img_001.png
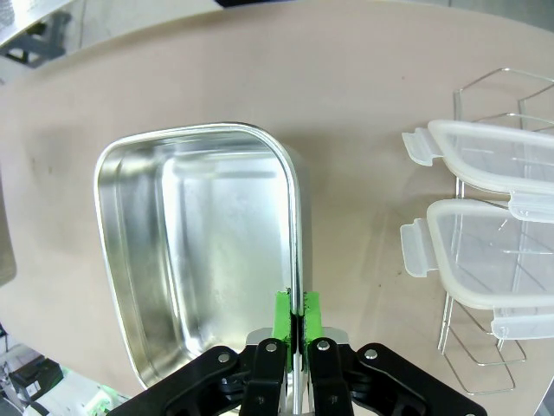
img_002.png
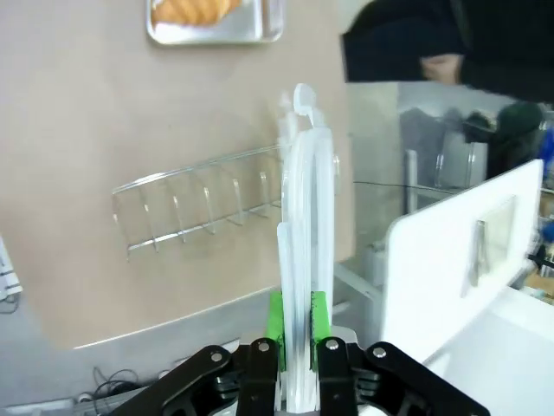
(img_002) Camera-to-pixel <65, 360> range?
Around 1.111 meters.
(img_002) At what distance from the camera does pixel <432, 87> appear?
Roughly 1.763 meters from the viewpoint.
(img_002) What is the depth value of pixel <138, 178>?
Looks like 0.405 meters.
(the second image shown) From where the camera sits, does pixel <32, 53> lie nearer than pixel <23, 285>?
yes
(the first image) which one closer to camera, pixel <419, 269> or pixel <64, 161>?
That's pixel <419, 269>.
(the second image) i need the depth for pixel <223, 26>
Roughly 0.398 meters from the viewpoint.
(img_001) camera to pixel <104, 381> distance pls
That's 0.479 meters.
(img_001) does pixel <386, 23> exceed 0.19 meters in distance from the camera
yes
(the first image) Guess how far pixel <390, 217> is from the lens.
It's 0.318 meters away.
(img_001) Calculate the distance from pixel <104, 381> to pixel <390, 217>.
About 0.571 meters apart.
